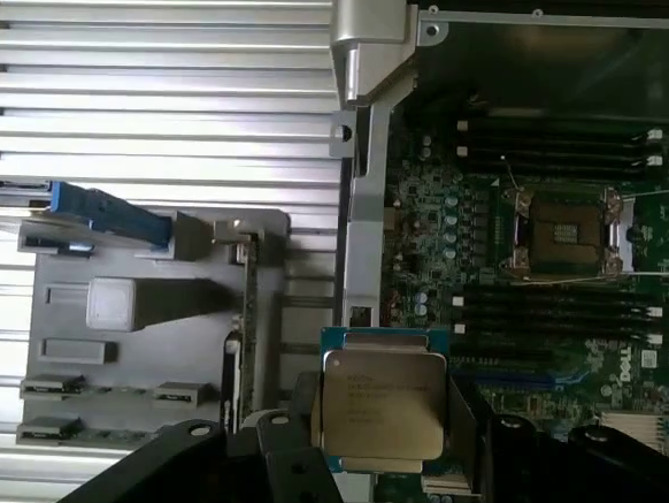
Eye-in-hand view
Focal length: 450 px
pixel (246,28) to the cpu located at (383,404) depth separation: 265mm
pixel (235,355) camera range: 304mm
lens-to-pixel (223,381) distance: 305mm
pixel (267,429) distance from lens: 100mm
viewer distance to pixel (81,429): 379mm
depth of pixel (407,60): 225mm
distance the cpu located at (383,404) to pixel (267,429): 48mm
